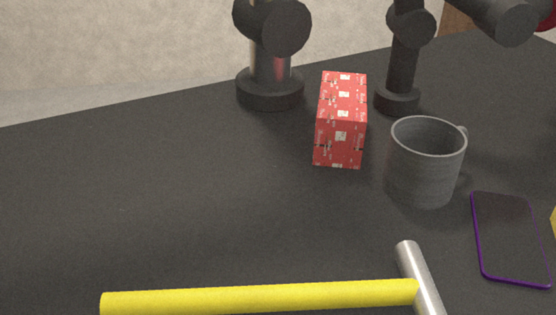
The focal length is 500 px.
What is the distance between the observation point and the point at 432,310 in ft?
1.478

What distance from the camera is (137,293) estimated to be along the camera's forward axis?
1.509 feet

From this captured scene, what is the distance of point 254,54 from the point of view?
749 millimetres

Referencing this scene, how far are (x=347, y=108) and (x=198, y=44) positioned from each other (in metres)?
2.193

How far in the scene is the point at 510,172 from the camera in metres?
0.664

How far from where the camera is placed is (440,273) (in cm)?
52.1

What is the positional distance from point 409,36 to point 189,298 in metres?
0.462

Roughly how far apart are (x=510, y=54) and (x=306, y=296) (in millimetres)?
739

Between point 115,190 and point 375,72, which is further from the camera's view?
point 375,72

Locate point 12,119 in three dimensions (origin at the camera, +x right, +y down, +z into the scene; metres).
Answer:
(-1.280, -0.185, 2.412)

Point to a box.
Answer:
(341, 120)

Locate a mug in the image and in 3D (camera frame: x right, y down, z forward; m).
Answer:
(421, 170), at (0.163, 0.015, 0.568)

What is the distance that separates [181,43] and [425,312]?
2436mm

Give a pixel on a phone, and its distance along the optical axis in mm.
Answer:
(508, 241), 549 mm

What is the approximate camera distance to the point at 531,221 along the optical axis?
576 millimetres

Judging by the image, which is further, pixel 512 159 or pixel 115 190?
pixel 512 159

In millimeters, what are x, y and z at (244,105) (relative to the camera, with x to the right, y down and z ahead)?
(-53, -81, 785)

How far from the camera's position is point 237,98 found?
0.792 metres

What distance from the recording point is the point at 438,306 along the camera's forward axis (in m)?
0.456
